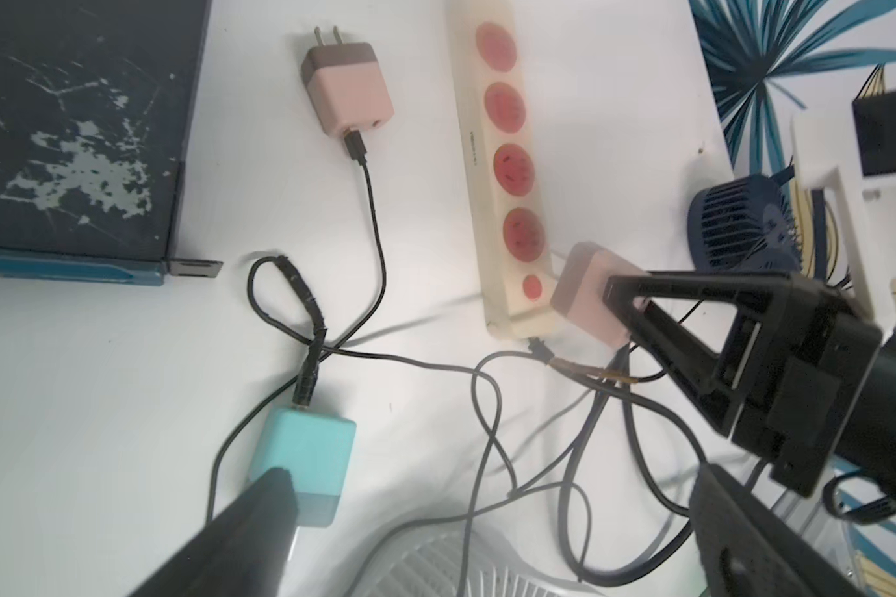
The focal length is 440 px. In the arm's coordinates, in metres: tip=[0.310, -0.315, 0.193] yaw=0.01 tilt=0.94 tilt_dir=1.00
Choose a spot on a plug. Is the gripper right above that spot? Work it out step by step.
Plug: at (343, 79)
Spot straight below the gripper: (305, 418)
Error right in the picture ≈ 0.002 m
Error up in the picture ≈ 0.175 m
Picture right, in the arm's axes = (cos(yaw), sin(yaw)) = (cos(0.01), sin(0.01)) = (1.000, 0.010)
Picture up, in the arm's axes = (-sin(yaw), cos(yaw)) = (-0.010, 1.000)
Move = error right · picture right + error up · picture up = 0.002 · (1.000, 0.010) + 0.175 · (-0.010, 1.000) = (0.000, 0.175) m
Goal = tip + move = (0.310, -0.315) + (0.000, 0.175) = (0.310, -0.140) m
Length of the move = √(0.000² + 0.175²) = 0.175 m
Lined up (within 0.02 m)? 0.175 ≥ 0.02, so no
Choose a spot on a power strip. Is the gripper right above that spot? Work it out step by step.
Power strip: at (507, 209)
Spot straight below the gripper: (305, 418)
Error right in the picture ≈ 0.120 m
Error up in the picture ≈ 0.122 m
Picture right, in the arm's axes = (cos(yaw), sin(yaw)) = (cos(0.01), sin(0.01)) = (1.000, 0.010)
Picture up, in the arm's axes = (-sin(yaw), cos(yaw)) = (-0.010, 1.000)
Move = error right · picture right + error up · picture up = 0.120 · (1.000, 0.010) + 0.122 · (-0.010, 1.000) = (0.119, 0.123) m
Goal = tip + move = (0.310, -0.315) + (0.119, 0.123) = (0.429, -0.192) m
Length of the move = √(0.119² + 0.123²) = 0.171 m
Lined up (within 0.02 m)? 0.171 ≥ 0.02, so no
